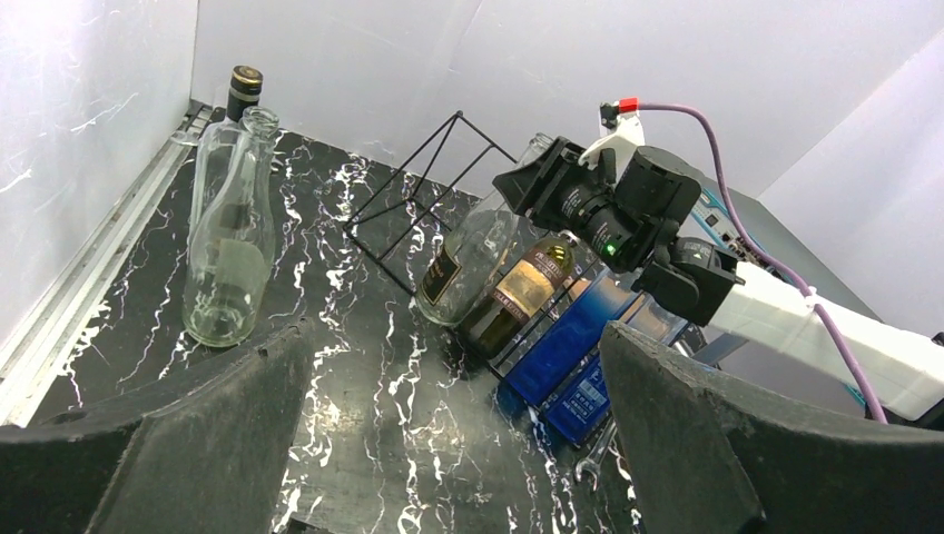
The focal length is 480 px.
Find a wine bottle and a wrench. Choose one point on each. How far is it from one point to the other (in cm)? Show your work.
Wine bottle: at (497, 319), depth ~ 69.8 cm
Wrench: at (588, 464), depth ~ 69.5 cm
Difference across the image ~ 24.8 cm
Depth difference = 69.8 - 69.5 = 0.3 cm
Total distance = sqrt(difference across the image**2 + depth difference**2) = sqrt(24.8**2 + 0.3**2) = 24.8 cm
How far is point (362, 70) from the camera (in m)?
0.859
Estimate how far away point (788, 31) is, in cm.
87.0
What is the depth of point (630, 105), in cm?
48.4
